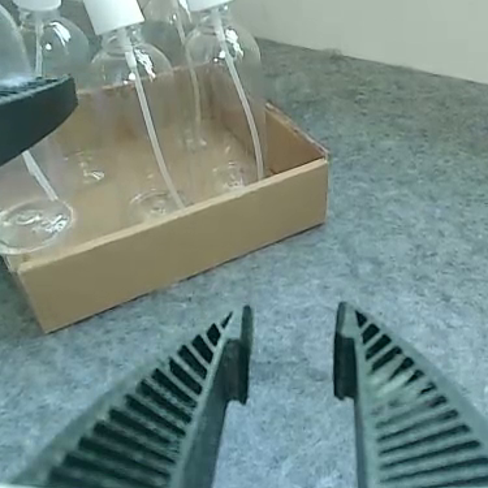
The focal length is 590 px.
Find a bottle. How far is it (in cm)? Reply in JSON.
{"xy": [221, 51], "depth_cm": 28.8}
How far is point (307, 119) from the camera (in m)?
0.410
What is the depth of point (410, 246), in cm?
30.4
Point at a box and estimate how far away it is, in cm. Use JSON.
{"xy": [106, 263], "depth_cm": 25.6}
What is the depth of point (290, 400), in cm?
23.4
